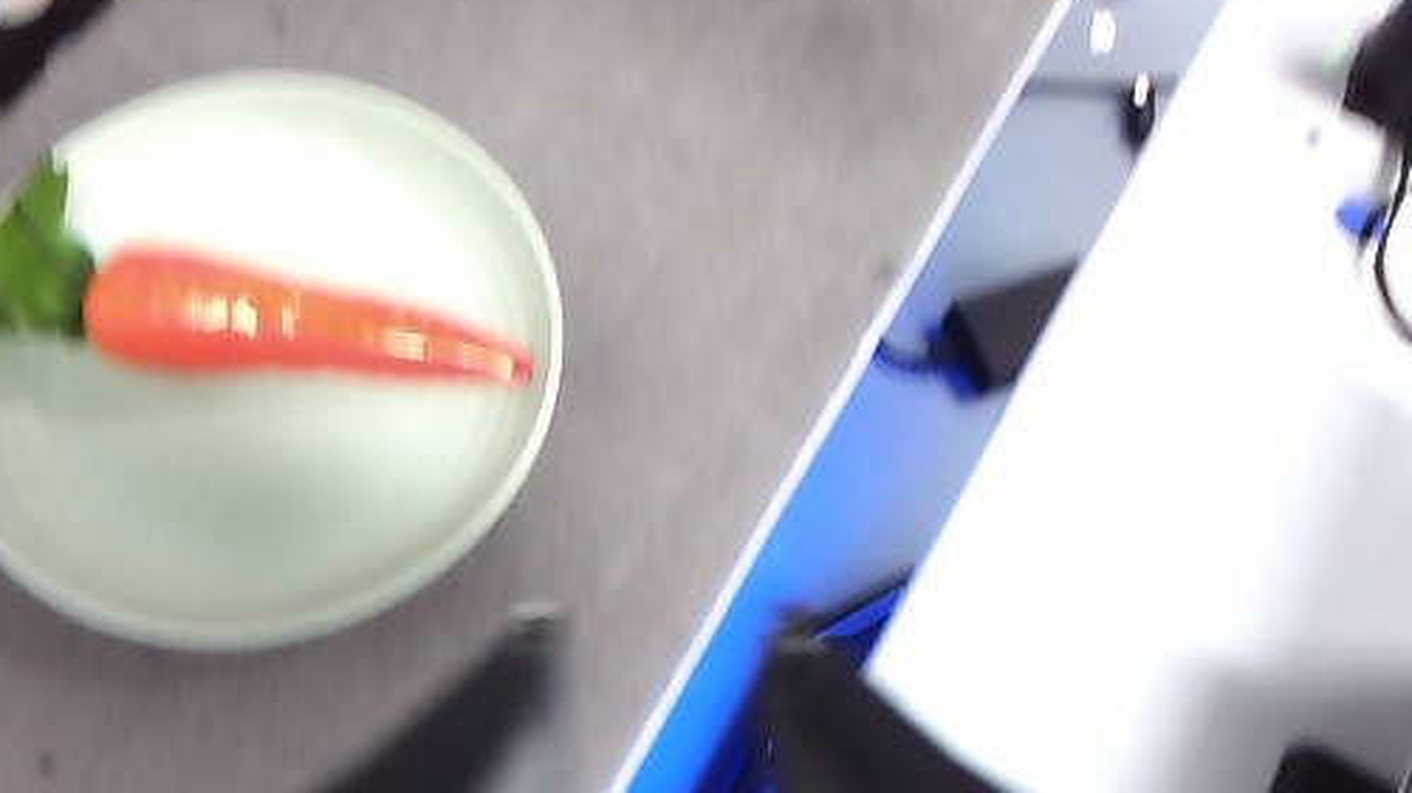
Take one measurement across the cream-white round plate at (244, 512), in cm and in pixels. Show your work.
True size ≈ 19.9 cm
Edges: (245, 74), (245, 647)
Size in the image = 647 - 74 = 573 px
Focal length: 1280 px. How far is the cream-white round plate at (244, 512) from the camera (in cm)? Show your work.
Distance from the camera = focal length · true size / size in the image = 1280 · 19.9 / 573 = 44.5 cm
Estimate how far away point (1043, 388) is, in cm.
44.6
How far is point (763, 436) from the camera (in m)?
0.441
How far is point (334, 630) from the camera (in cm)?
41.1
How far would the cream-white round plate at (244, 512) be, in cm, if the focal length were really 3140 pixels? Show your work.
Distance from the camera = focal length · true size / size in the image = 3140 · 19.9 / 573 = 109.1 cm
